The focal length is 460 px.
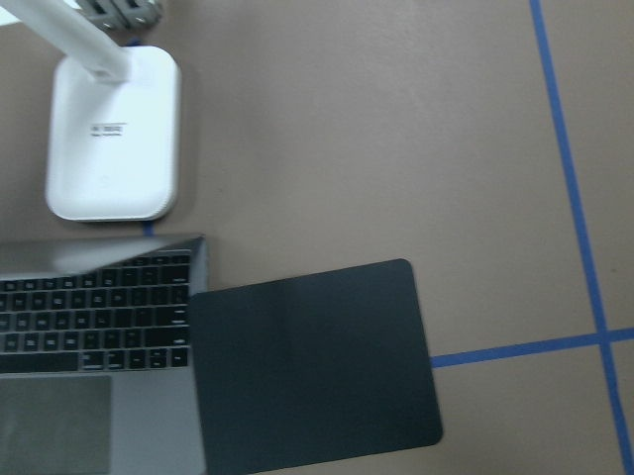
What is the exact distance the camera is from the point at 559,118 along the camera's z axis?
43.0cm

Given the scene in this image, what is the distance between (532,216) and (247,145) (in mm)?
275

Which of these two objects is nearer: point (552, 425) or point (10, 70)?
point (552, 425)

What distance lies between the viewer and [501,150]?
429 mm

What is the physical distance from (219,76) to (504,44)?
0.281m

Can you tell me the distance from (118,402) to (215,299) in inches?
4.90

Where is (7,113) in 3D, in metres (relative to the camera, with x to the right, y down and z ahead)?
(-0.310, -0.123, 0.455)

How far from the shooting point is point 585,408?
0.395 m

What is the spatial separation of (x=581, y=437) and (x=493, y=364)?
0.094m

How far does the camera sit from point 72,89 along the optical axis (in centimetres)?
43.7

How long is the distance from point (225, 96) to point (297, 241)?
0.531 feet

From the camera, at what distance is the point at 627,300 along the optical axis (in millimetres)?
404

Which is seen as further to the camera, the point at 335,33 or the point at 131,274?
the point at 335,33

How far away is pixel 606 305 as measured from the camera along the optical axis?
40.5cm

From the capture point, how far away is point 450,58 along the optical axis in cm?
44.4

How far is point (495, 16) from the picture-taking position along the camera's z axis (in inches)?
17.63

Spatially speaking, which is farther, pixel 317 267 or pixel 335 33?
pixel 335 33

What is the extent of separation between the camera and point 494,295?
1.352 feet

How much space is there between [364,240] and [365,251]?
0.033 ft

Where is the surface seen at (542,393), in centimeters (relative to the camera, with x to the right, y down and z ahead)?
(19.7, 13.8, 39.9)

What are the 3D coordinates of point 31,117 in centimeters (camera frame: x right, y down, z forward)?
(-28.4, -11.8, 45.3)
